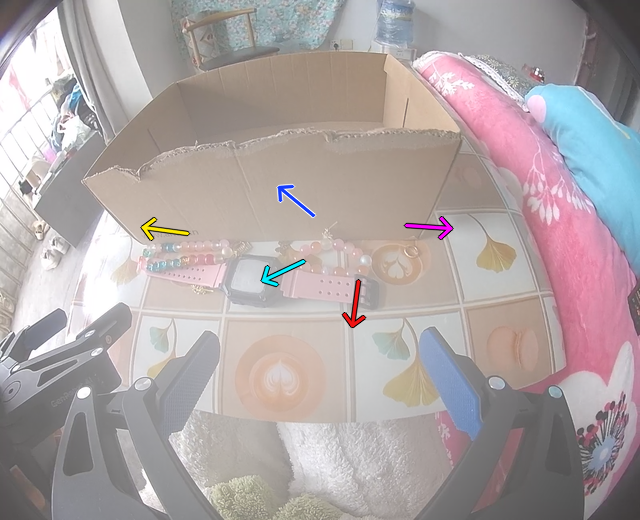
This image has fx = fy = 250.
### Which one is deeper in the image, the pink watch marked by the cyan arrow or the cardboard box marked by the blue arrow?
The pink watch

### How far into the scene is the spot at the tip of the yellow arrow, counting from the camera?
20.1 centimetres

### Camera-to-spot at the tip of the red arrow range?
18.1 centimetres

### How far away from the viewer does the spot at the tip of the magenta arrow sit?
21.5 centimetres

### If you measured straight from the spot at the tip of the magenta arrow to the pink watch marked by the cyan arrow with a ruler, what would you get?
18.1 centimetres

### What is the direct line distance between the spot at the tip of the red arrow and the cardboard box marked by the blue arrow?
11.3 centimetres

